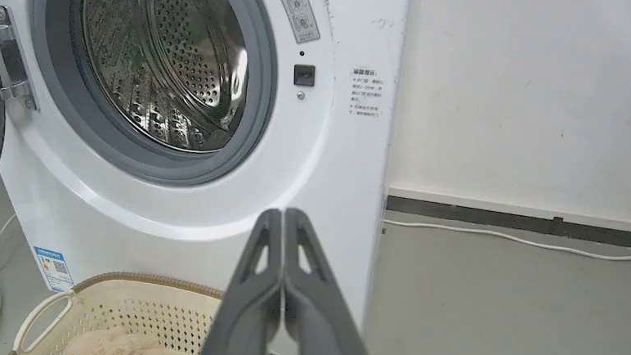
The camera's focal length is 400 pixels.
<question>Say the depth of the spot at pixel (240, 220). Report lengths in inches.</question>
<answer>20.9 inches</answer>
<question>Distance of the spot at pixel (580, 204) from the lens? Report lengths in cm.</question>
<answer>94.0 centimetres</answer>
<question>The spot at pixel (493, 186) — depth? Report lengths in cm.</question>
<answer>96.6 centimetres</answer>
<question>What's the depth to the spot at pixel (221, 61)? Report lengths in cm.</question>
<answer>82.5 centimetres</answer>
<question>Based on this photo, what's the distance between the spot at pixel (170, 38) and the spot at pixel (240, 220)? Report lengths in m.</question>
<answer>0.431 metres</answer>
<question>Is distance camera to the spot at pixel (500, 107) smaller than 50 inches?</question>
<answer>yes</answer>
